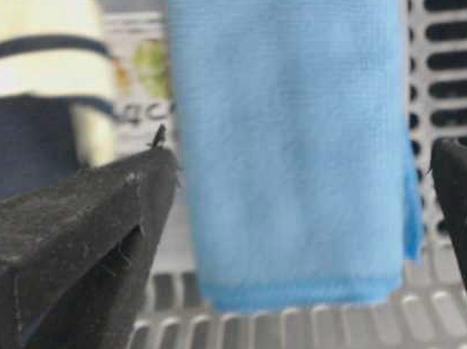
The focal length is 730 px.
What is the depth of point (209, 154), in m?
0.234
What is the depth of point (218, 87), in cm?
23.1
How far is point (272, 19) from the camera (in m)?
0.226
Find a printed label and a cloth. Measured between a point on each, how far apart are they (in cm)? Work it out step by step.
Printed label: at (144, 75), depth ~ 24.8 cm
Cloth: at (286, 75), depth ~ 22.9 cm
Difference in the image plane ~ 4.9 cm
Depth difference = 24.8 - 22.9 = 1.9 cm
Total distance = sqrt(difference in the image plane**2 + depth difference**2) = sqrt(4.9**2 + 1.9**2) = 5.3 cm
